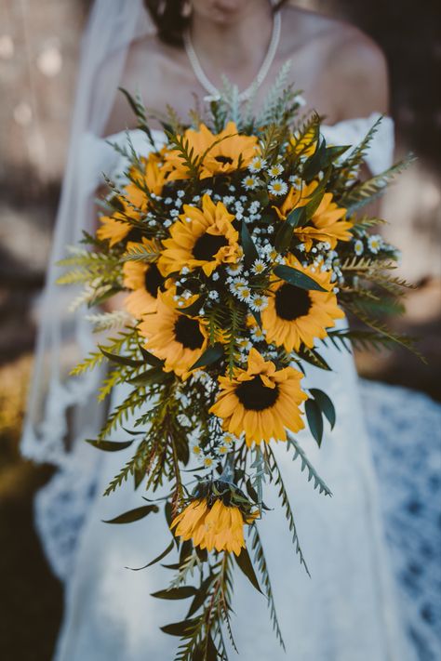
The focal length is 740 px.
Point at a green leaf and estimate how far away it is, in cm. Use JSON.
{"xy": [134, 514], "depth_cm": 97.3}
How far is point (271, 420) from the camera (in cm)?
89.0
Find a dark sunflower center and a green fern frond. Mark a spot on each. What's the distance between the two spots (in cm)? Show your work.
Dark sunflower center: pixel (256, 394), depth ≈ 88.9 cm
Green fern frond: pixel (265, 581), depth ≈ 90.2 cm
Gap in the image plane ≈ 23.0 cm
Depth gap = 90.2 − 88.9 = 1.3 cm
Straight-line distance = √(gap in the image plane² + depth gap²) = √(23.0² + 1.3²) = 23.0 cm
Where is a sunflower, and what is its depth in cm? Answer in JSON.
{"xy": [260, 401], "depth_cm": 88.9}
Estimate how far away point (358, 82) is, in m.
1.444
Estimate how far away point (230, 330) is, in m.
0.879
